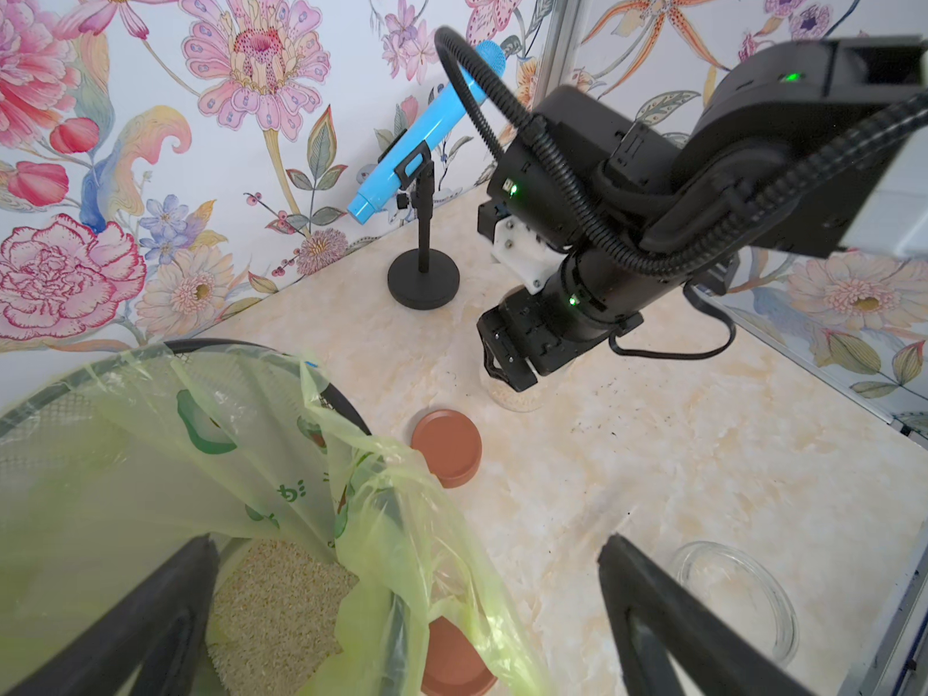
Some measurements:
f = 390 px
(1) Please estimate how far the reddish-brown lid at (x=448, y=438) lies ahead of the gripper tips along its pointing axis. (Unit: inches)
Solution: About 11.4 inches.
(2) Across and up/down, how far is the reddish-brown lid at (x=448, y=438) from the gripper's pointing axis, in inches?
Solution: Move the gripper 1.7 inches to the right and 8.3 inches down.
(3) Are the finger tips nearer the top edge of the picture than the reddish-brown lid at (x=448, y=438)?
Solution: No.
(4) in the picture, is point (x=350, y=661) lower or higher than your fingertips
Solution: Point (x=350, y=661) is lower in the picture.
